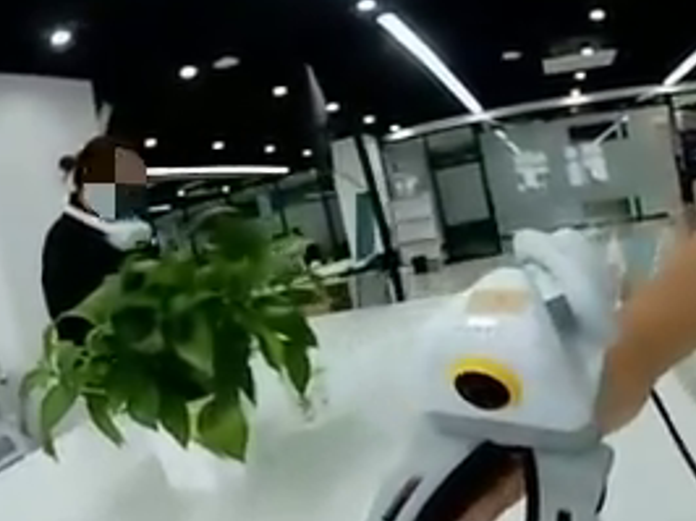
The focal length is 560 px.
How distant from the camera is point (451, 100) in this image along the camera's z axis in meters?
5.73

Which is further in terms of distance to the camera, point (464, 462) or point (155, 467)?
point (155, 467)

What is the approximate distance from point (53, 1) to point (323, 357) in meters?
2.90

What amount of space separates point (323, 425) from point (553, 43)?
5394 millimetres

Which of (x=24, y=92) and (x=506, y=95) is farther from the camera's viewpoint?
(x=506, y=95)

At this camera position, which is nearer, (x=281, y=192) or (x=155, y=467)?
(x=155, y=467)

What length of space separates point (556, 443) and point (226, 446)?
1.459ft

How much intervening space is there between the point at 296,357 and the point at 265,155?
16.318 feet

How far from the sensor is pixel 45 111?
125.55 inches

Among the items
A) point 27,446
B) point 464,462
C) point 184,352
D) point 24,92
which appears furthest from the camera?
point 24,92

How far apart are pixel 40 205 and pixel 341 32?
265.9 centimetres

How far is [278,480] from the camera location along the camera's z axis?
641 mm

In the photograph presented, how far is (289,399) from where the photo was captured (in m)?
0.98

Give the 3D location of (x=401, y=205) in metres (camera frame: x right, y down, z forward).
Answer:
(0.562, -0.589, 5.826)

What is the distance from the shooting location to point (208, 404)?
1.892 ft

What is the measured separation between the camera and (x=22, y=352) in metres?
2.74

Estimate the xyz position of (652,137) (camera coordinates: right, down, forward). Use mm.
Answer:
(3213, -1443, 5195)

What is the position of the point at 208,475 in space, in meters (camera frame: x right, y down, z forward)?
(-0.182, 0.272, 0.657)

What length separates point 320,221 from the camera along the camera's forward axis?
5325 mm

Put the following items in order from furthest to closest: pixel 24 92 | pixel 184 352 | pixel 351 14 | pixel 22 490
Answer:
pixel 351 14 > pixel 24 92 > pixel 22 490 > pixel 184 352

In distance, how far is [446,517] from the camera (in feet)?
0.74

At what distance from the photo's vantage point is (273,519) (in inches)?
21.28

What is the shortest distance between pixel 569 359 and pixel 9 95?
3700mm
